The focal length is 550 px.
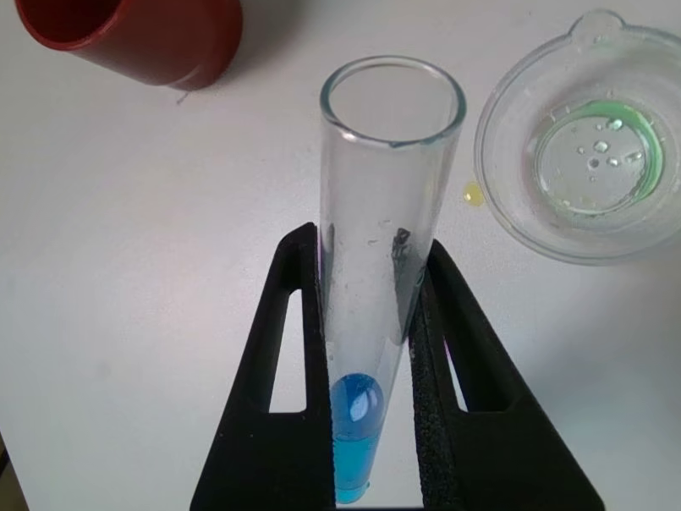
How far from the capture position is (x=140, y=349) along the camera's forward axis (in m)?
0.34

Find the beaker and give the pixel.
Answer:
(612, 135)

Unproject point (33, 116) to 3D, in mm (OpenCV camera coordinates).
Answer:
(-218, -99, 377)

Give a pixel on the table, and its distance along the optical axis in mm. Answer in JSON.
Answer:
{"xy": [118, 284], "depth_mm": 345}

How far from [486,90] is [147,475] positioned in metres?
0.30

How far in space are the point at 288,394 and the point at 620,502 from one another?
0.538ft

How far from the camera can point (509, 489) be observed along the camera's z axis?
7.0 centimetres

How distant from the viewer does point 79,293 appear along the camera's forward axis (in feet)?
1.17

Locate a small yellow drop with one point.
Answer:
(473, 194)

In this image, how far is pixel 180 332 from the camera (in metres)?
0.33

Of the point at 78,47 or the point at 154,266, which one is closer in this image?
the point at 78,47

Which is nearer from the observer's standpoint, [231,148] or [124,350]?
[231,148]

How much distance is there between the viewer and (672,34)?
233mm

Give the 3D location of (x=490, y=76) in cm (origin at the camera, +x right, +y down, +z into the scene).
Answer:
(7.0, -8.4, 26.2)

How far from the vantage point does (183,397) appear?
324 mm

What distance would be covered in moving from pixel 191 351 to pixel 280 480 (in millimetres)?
266

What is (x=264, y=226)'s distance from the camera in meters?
0.31

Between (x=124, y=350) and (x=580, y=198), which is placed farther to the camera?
(x=124, y=350)

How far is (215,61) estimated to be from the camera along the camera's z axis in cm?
30.1

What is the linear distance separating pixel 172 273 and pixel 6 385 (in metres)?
0.17
